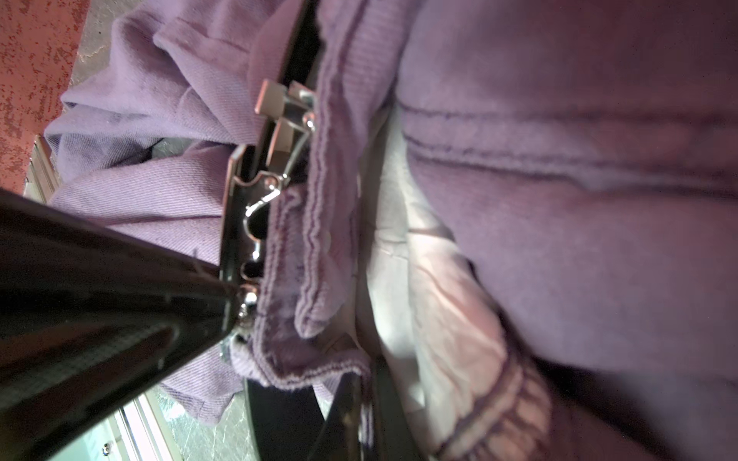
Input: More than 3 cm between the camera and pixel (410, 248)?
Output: Yes
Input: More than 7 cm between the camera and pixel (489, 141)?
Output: No
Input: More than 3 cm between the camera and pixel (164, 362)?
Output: Yes
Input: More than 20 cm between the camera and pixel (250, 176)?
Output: No
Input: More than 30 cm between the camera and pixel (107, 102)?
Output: No
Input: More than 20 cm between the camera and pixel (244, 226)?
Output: No
